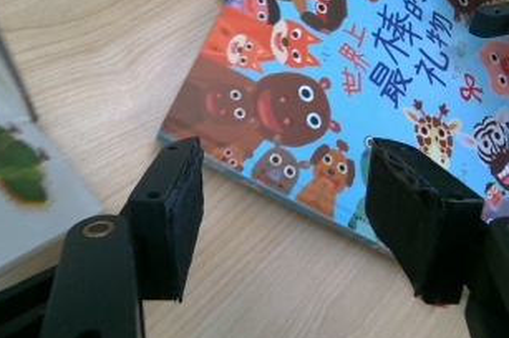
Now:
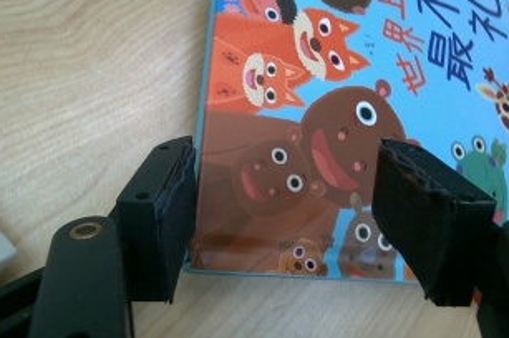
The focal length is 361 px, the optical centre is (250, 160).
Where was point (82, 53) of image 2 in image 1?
[136, 88]
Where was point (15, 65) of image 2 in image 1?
[96, 96]
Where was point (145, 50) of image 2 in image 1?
[175, 85]
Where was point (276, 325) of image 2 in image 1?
[256, 268]
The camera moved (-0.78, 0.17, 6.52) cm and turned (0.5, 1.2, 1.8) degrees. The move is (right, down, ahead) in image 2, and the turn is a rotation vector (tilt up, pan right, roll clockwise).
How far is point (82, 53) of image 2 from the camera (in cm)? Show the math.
Match in image 1: (136, 88)
Lens distortion: small
With the camera's turn undone = (136, 88) rotated by (-0.5, -1.2, -1.8) degrees = (126, 95)
Shift in x = 126 - 82 = 44 px
Pixels from centre = 126 - 250 = -124 px
Depth = (focal length * move right - pixels from centre * move ahead) / shift = (361 * (-0.78) - (-124) * 6.52) / 44 = (-281.58 - (-808.48)) / 44 = 526.9 / 44 = 12.0 cm
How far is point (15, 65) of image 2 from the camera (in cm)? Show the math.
Match in image 1: (96, 96)
Lens distortion: small
With the camera's turn undone = (96, 96) rotated by (-0.5, -1.2, -1.8) degrees = (85, 104)
Shift in x = 85 - 15 = 70 px
Pixels from centre = 85 - 250 = -165 px
Depth = (focal length * move right - pixels from centre * move ahead) / shift = (361 * (-0.78) - (-165) * 6.52) / 70 = (-281.58 - (-1075.8)) / 70 = 794.22 / 70 = 11.3 cm
